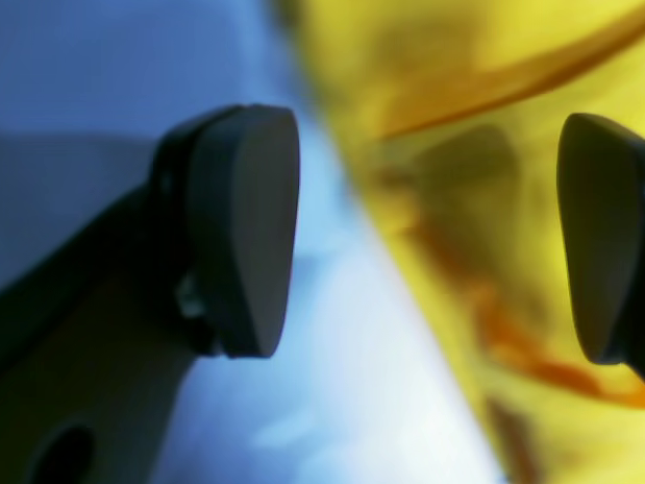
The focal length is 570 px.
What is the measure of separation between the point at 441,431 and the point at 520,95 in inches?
4.44

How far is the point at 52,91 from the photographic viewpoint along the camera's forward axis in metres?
0.176

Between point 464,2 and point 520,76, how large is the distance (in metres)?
0.027

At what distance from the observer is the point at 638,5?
0.495ft

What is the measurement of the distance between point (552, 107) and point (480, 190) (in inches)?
1.29

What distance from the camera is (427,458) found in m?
0.194

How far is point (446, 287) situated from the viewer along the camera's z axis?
0.594 feet

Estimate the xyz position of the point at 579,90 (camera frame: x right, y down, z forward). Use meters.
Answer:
(0.077, -0.045, 0.159)

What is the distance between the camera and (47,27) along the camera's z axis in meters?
0.171

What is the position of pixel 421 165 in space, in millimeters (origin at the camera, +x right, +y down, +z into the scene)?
(30, -23, 170)

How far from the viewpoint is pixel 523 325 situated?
0.178 metres

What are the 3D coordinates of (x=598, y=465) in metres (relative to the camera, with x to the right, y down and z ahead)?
(0.094, 0.076, 0.186)

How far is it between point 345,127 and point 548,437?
4.80 inches

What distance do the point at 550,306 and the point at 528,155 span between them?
0.049 m

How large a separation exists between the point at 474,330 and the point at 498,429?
0.036 m

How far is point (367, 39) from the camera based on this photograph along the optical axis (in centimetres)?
16.0

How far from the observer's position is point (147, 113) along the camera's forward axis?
17.6 centimetres

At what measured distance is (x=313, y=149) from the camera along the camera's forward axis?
17.3 centimetres
